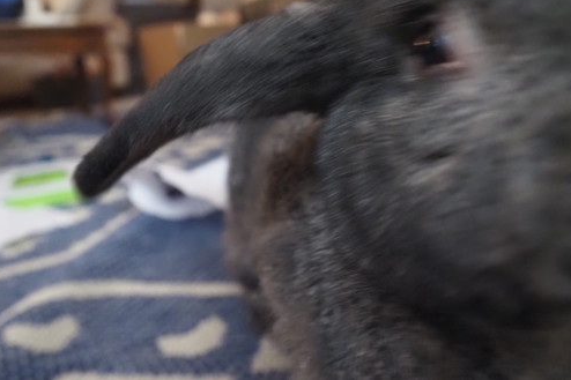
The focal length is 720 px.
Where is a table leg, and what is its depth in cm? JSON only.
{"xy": [106, 86], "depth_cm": 251.6}
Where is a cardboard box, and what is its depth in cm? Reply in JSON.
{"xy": [172, 45], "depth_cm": 280.8}
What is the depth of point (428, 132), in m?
0.93
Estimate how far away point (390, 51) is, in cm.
97.1
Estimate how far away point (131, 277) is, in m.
1.37
